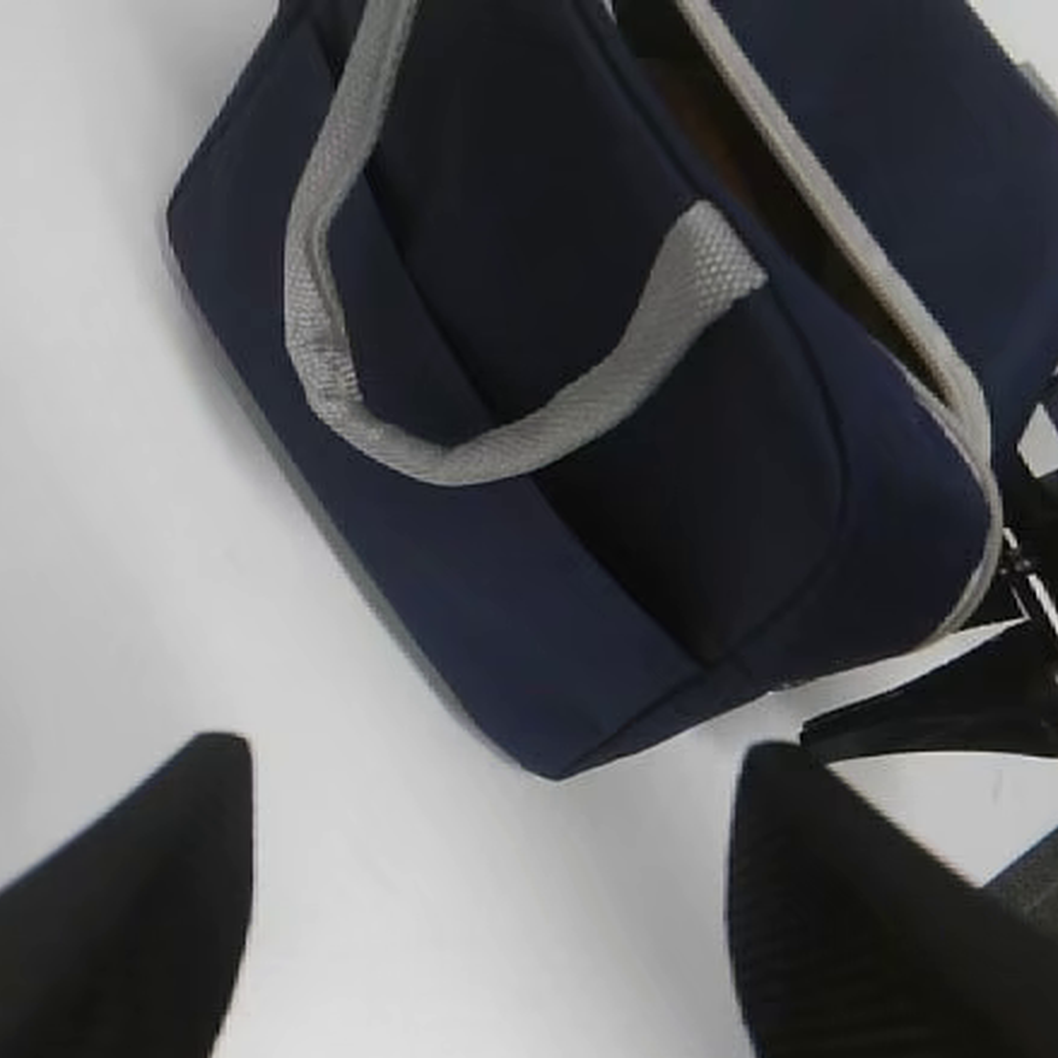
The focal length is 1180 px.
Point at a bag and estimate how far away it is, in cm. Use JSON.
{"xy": [651, 326], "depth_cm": 24.6}
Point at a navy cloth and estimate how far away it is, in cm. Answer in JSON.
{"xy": [779, 524], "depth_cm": 25.9}
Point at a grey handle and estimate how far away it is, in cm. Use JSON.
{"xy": [704, 271], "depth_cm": 23.3}
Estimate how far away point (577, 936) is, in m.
0.390
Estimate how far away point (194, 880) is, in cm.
9.6
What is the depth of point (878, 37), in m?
0.291
